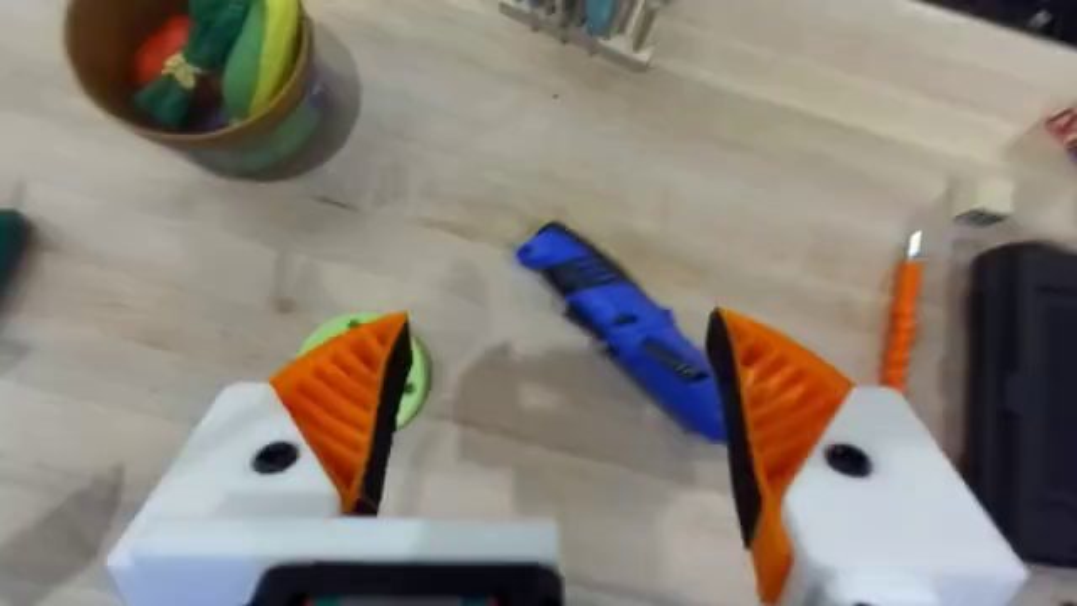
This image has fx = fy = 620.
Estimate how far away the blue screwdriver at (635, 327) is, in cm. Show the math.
True span ≈ 5.0 cm
Edges: (609, 355), (658, 304)
Span in the image = √((658 − 609)² + (355 − 304)²) = 71 px
Depth = focal length × true span ÷ span in the image = 620 × 5.0 ÷ 71 = 43.7 cm
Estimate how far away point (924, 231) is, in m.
0.507
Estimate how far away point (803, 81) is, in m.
0.516
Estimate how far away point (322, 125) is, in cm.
47.0
